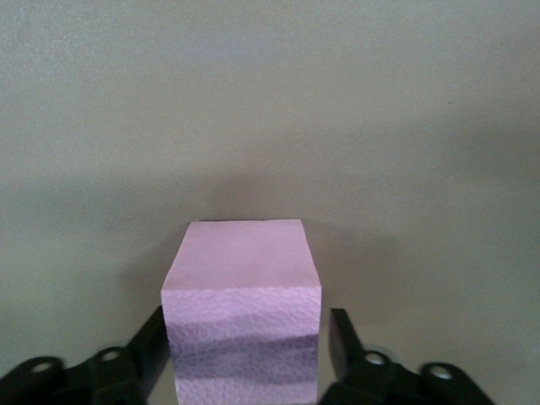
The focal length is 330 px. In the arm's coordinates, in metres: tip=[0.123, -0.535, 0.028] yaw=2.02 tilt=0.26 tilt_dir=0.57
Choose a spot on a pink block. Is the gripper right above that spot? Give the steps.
Pink block: pixel (242, 278)
Spot straight below the gripper: (252, 329)
Offset right in the picture ≈ -0.002 m
Offset up in the picture ≈ 0.047 m
Picture right, in the arm's axes = (cos(yaw), sin(yaw)) = (cos(2.02), sin(2.02)) = (-0.434, 0.901)
Picture up, in the arm's axes = (-sin(yaw), cos(yaw)) = (-0.901, -0.434)
Move = offset right × picture right + offset up × picture up = -0.002 × (-0.434, 0.901) + 0.047 × (-0.901, -0.434) = (-0.041, -0.022) m
Target = tip + move = (0.123, -0.535) + (-0.041, -0.022) = (0.082, -0.557) m
Length of the move = √((-0.041)² + (-0.022)²) = 0.047 m
Lined up (within 0.02 m)? 0.047 ≥ 0.02, so no
